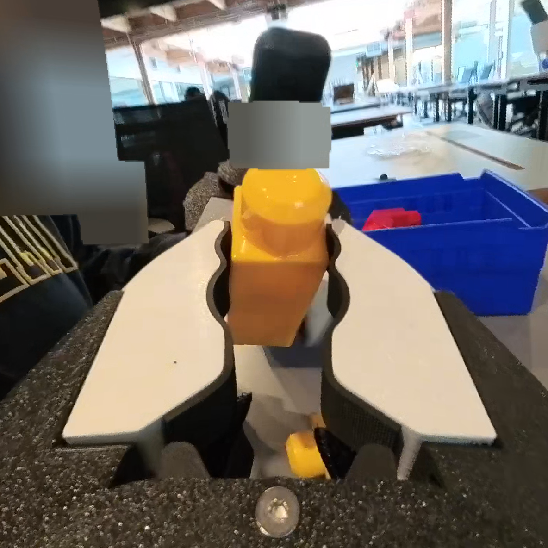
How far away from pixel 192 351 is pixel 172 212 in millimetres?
1389

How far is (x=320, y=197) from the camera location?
0.350 ft

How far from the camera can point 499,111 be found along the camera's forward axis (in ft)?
13.57

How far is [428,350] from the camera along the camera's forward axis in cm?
7.7

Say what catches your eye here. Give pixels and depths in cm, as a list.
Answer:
- ribbed blue bin [468, 253]: 33.9 cm

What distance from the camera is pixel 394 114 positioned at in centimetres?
264.6

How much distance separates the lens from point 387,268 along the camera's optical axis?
101mm

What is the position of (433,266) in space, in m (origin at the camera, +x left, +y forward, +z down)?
(-0.152, 0.355, -0.009)

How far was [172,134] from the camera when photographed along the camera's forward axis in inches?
54.80

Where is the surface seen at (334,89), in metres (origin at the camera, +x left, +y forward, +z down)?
(-0.803, 4.847, -2.491)

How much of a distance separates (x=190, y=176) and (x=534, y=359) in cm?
132.9

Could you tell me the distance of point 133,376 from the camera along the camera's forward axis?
0.237 ft

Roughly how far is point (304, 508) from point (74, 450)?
37 millimetres

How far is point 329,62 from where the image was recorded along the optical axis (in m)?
0.20
